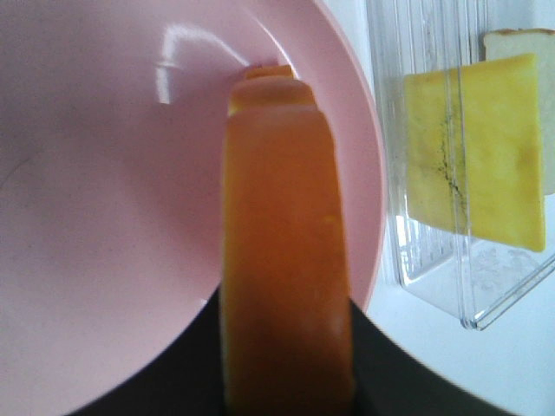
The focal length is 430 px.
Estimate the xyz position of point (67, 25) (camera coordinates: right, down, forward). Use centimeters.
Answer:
(-6.6, -5.1, 13.6)

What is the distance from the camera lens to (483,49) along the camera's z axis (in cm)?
27.9

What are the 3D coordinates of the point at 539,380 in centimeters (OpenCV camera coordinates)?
(24.6, 17.9, 40.1)

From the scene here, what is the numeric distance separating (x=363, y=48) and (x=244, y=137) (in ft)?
0.568

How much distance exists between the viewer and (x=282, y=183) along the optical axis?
6.3cm

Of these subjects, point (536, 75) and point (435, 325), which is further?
point (435, 325)

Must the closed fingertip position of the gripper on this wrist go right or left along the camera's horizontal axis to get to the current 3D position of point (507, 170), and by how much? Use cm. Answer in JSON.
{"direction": "right", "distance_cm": 9.7}

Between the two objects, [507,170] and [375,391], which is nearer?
[375,391]

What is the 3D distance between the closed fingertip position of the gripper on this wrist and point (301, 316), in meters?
0.062

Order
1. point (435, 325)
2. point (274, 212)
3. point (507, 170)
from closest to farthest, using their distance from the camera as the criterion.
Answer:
point (274, 212), point (507, 170), point (435, 325)

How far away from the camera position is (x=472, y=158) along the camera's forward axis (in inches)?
7.55

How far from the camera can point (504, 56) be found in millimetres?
267

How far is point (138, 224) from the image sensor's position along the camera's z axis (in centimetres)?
15.8

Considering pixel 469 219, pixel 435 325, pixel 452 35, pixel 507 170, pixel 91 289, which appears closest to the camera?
pixel 91 289

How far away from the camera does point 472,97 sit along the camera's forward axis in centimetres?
18.4

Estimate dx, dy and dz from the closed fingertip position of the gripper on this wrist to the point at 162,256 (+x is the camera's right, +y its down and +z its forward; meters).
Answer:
(-0.043, -0.006, 0.044)

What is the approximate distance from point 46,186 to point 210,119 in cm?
6.2

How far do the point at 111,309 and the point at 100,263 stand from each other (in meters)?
0.018

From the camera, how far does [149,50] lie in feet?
0.499

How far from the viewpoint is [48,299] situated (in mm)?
144

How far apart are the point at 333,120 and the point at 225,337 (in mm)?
143

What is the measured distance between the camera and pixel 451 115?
0.194m

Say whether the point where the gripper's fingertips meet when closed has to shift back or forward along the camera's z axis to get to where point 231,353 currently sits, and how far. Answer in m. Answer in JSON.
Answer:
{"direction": "back", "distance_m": 0.059}

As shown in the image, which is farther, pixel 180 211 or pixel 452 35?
pixel 452 35

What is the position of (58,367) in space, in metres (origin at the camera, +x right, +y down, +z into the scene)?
(-0.074, 0.061, 0.148)

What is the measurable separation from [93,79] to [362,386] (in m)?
0.126

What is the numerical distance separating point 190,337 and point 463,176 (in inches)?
6.16
